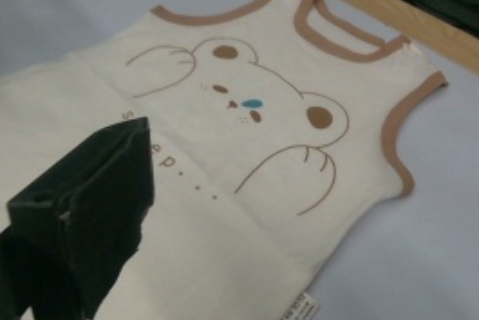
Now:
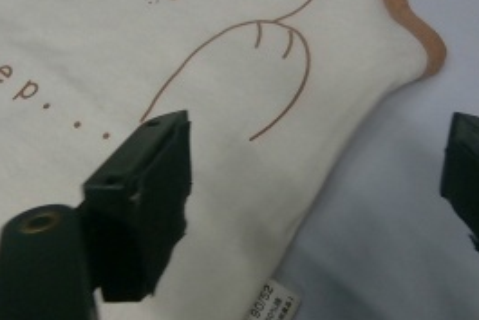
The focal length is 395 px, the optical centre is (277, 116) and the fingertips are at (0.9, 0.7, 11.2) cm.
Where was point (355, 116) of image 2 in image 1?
[358, 212]
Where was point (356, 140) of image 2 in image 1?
[357, 225]
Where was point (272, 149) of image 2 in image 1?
[309, 221]
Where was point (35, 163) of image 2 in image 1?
[173, 206]
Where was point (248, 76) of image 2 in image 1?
[299, 178]
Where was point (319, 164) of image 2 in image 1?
[336, 234]
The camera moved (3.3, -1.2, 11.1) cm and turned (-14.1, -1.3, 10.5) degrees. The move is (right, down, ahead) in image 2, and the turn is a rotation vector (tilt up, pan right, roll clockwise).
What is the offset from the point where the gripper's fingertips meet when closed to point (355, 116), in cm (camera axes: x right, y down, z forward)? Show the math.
Match in image 1: (358, 212)
Lens distortion: small
With the camera's turn undone = (358, 212) rotated by (14.1, 1.3, -10.5) degrees = (372, 97)
Shift in y = 97 − 116 = -19 px
Pixels from centre = 97 − 116 = -19 px
Depth = (focal length × move down − pixels from centre × move ahead) ÷ shift = (395 × (-1.2) − (-19) × 11.1) ÷ (-19) = (-474 − (-210.9)) ÷ (-19) = -263.1 ÷ (-19) = 13.8 cm
Right of the camera = (x − centre x) × depth ÷ focal length = (355 − 277) × 13.8 ÷ 395 = 2.7 cm
Down from the camera = (y − centre y) × depth ÷ focal length = (116 − 116) × 13.8 ÷ 395 = 0.0 cm
From the fingertips = (right, down, depth) − fingertips = (2.7, 0.0, 13.8) − (0.9, 0.7, 11.2) = (1.8, -0.7, 2.6) cm
Would closing now pinch that exact spot? no
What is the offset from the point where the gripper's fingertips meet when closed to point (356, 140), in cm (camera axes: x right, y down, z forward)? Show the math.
Match in image 1: (357, 225)
Lens distortion: small
With the camera's turn undone = (357, 225) rotated by (14.1, 1.3, -10.5) degrees = (373, 109)
Shift in y = 109 − 140 = -31 px
Pixels from centre = 109 − 116 = -7 px
Depth = (focal length × move down − pixels from centre × move ahead) ÷ shift = (395 × (-1.2) − (-7) × 11.1) ÷ (-31) = (-474 − (-77.7)) ÷ (-31) = -396.3 ÷ (-31) = 12.8 cm
Right of the camera = (x − centre x) × depth ÷ focal length = (356 − 277) × 12.8 ÷ 395 = 2.6 cm
Down from the camera = (y − centre y) × depth ÷ focal length = (140 − 116) × 12.8 ÷ 395 = 0.8 cm
From the fingertips = (right, down, depth) − fingertips = (2.6, 0.8, 12.8) − (0.9, 0.7, 11.2) = (1.7, 0.1, 1.6) cm
Would closing now pinch that exact spot? maybe
